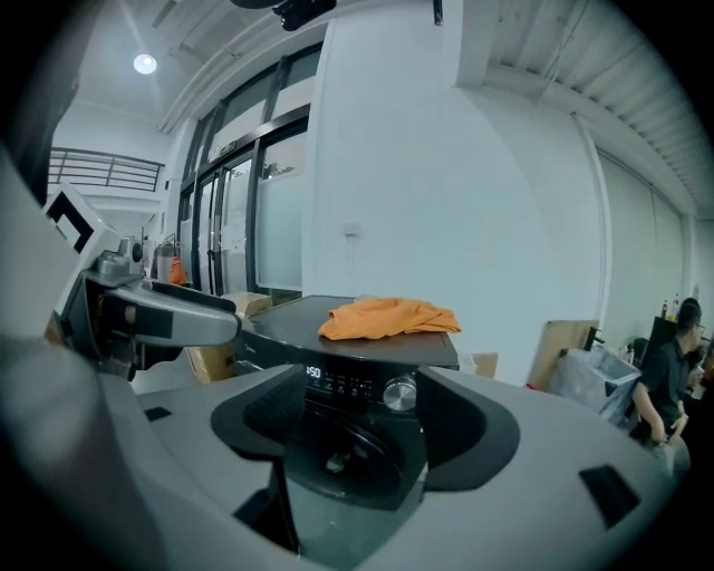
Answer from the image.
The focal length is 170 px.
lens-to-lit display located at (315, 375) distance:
33.0 cm
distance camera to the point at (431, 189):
87.2 cm
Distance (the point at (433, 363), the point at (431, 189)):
97.4 cm
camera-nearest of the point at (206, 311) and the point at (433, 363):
The point at (206, 311)
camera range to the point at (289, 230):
157.8 cm
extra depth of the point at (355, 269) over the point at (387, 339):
71.4 cm
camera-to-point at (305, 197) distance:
112.2 cm
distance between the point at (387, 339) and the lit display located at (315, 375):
18.0 cm
